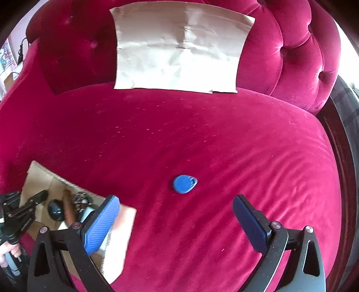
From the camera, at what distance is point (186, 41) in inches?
9.32

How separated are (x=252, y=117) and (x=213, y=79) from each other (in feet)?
0.436

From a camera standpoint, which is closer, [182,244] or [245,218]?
[245,218]

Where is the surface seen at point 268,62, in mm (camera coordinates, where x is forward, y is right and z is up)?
(240, 238, 243)

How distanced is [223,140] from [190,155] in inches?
2.66

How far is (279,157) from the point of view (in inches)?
8.53

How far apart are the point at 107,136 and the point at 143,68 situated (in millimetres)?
192

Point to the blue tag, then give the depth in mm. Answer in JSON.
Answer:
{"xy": [184, 183], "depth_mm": 198}

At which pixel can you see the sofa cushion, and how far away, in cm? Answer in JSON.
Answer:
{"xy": [224, 134], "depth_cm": 23.8}

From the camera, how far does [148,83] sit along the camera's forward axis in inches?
11.70

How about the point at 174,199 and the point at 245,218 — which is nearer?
the point at 245,218

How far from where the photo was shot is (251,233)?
0.236 feet

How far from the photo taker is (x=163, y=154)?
22.3 centimetres

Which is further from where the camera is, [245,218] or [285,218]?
[285,218]

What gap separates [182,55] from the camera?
0.871ft

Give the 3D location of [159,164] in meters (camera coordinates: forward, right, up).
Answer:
(0.216, -0.029, -0.014)

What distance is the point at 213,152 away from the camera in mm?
223

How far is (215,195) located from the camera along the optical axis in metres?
0.195

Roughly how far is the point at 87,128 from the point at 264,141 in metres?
0.369
